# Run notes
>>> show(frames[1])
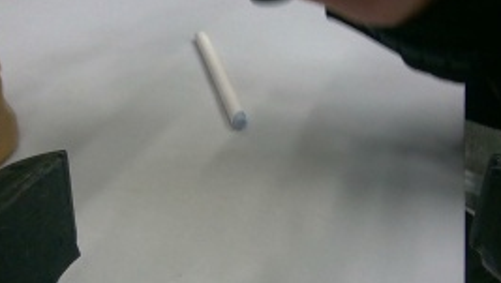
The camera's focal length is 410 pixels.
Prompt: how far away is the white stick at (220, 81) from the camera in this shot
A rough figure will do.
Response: 0.34 m.

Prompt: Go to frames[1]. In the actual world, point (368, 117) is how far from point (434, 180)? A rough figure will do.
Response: 0.08 m.

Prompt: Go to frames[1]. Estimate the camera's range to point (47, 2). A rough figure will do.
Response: 0.43 m.

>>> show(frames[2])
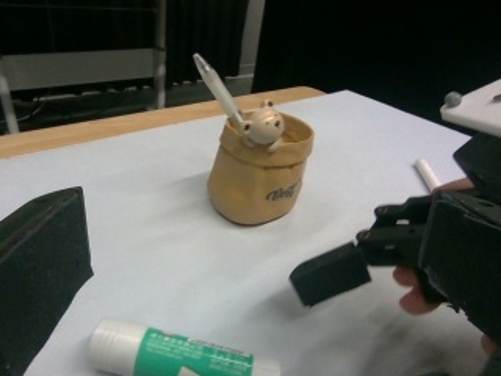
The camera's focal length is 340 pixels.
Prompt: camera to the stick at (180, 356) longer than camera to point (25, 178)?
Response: No.

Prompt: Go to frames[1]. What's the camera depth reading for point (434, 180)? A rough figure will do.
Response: 0.31 m.

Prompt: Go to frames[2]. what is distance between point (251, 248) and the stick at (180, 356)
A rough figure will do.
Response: 0.12 m.

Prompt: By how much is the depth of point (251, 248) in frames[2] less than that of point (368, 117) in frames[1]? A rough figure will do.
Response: 0.08 m.

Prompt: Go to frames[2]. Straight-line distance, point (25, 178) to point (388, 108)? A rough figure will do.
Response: 0.58 m.

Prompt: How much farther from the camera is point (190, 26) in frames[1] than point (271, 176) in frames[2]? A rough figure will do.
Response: 0.17 m.

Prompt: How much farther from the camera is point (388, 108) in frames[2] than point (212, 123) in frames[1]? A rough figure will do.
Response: 0.32 m.

